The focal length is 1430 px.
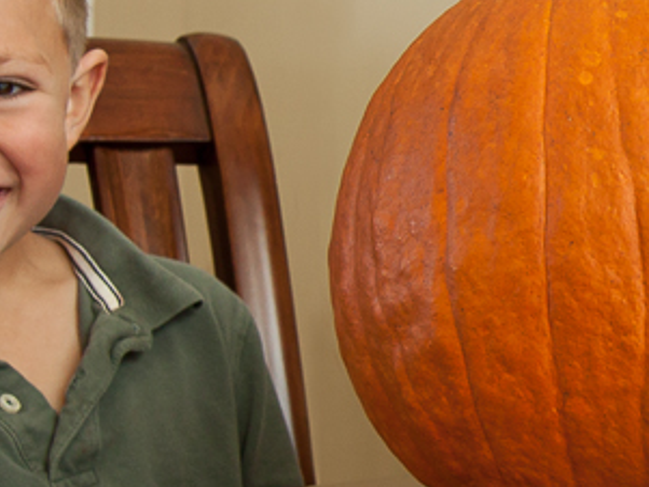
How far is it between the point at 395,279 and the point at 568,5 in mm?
143

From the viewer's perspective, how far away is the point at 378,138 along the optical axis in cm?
65

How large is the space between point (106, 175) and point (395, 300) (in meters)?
0.57

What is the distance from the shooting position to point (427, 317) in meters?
0.60

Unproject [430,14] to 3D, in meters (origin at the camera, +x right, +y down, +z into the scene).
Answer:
(0.16, -0.36, 2.20)

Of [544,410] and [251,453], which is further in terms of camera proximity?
[251,453]

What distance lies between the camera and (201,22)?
2464mm

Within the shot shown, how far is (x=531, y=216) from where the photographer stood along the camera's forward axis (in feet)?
1.90

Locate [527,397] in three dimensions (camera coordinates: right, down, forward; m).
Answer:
(0.08, 0.06, 0.59)

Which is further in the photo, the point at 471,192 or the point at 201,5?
the point at 201,5

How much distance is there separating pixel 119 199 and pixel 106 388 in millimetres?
203

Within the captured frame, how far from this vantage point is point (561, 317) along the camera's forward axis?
58cm

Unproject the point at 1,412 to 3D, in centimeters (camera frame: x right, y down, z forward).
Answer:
(-20, 11, 93)

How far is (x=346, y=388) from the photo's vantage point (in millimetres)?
2271

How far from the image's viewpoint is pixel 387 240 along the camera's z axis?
62cm

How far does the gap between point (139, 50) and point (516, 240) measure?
0.61 metres

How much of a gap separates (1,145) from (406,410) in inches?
16.7

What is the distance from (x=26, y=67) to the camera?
0.96 meters

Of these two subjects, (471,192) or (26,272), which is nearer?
(471,192)

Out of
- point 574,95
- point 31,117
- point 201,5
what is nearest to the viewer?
point 574,95

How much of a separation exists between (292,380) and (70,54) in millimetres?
304

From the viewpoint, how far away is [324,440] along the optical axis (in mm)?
2315

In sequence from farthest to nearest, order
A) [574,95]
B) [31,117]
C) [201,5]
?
[201,5] → [31,117] → [574,95]
